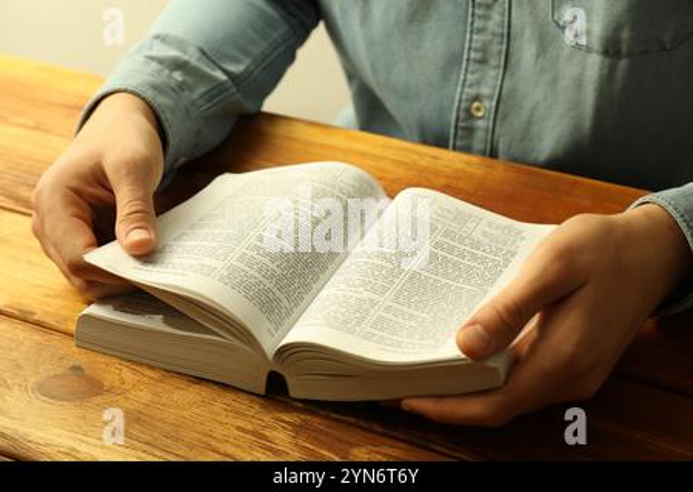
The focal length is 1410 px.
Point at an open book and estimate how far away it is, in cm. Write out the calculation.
Pixel: (311, 288)
Edges: (80, 315), (510, 279)
Size in the image = √((510 − 80)² + (315 − 279)²) = 432 px
True size ≈ 24.1 cm
Depth = focal length × true size / size in the image = 1410 × 24.1 / 432 = 78.7 cm
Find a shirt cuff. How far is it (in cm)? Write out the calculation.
Pixel: (159, 103)
Edges: (119, 66), (193, 152)
Size in the image = √((193 − 119)² + (152 − 66)²) = 113 px
True size ≈ 7.6 cm
Depth = focal length × true size / size in the image = 1410 × 7.6 / 113 = 94.8 cm
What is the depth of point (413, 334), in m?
0.749
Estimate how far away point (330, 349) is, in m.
0.737
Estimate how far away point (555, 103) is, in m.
0.950
